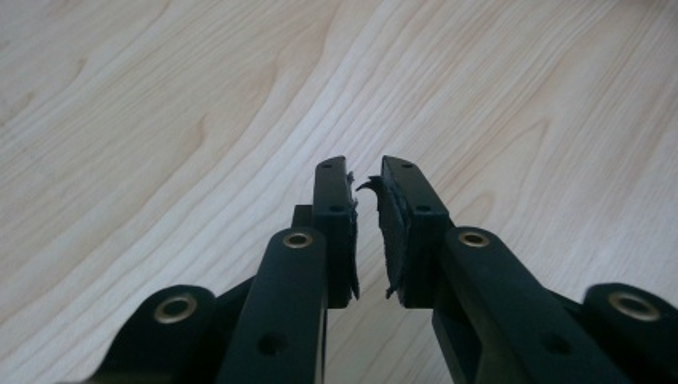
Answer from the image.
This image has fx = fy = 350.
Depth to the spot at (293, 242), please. ~75 mm
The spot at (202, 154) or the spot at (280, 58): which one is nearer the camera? The spot at (202, 154)
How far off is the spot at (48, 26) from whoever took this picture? ~227 mm
